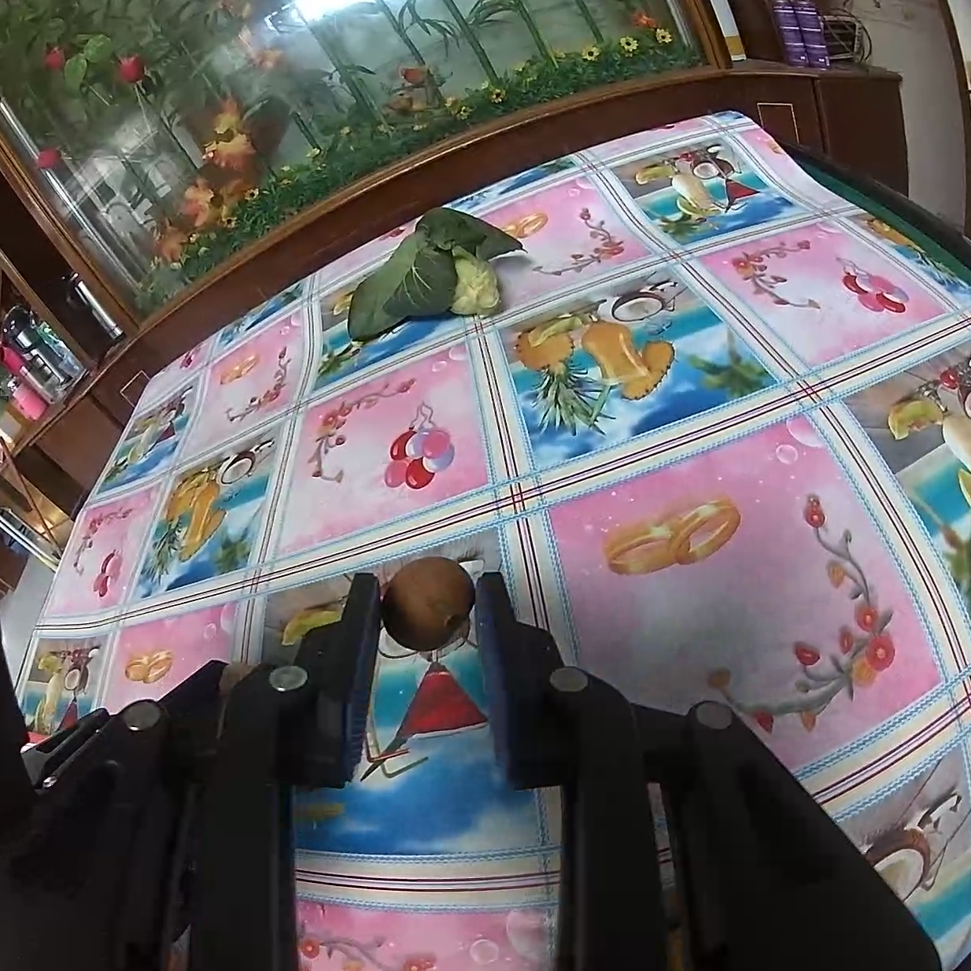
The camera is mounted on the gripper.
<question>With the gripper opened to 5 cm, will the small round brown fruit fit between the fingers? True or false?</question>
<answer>true</answer>
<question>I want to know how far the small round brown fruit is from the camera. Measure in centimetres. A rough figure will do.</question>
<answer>12</answer>
